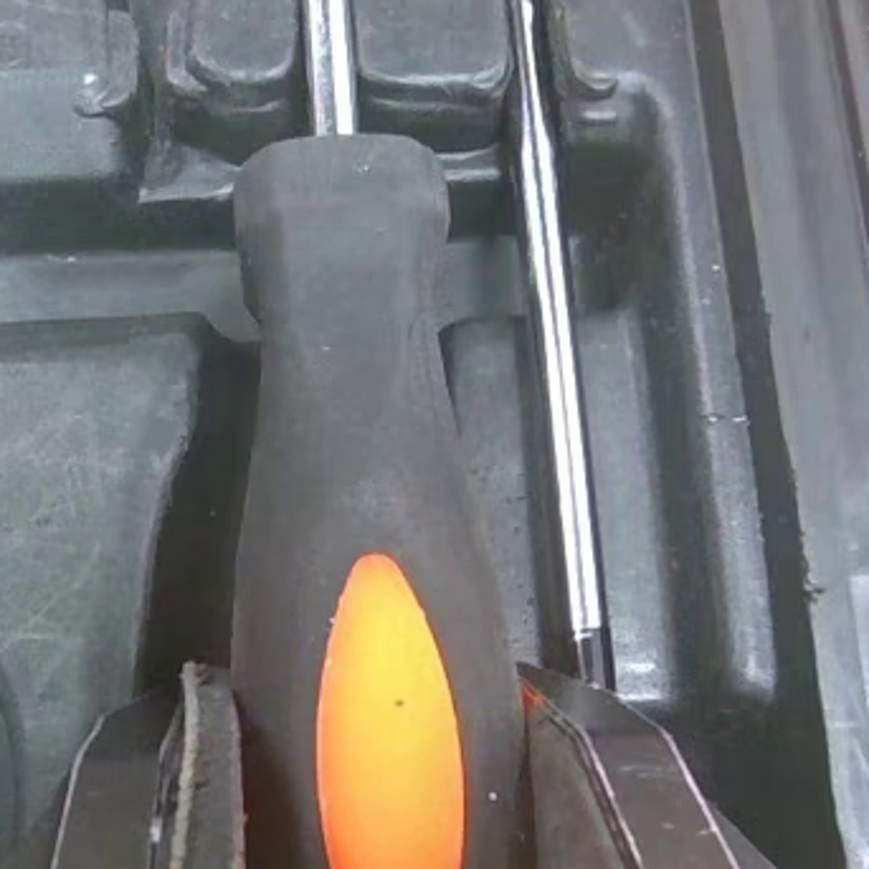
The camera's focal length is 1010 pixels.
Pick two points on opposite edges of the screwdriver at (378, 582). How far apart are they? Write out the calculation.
True size ≈ 2.2 cm
Endpoints: (237, 590), (492, 576)
Size in the image = √((492 - 237)² + (590 - 576)²) = 255 px
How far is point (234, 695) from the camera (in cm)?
8.6
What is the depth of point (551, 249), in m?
0.11
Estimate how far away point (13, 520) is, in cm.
9.9
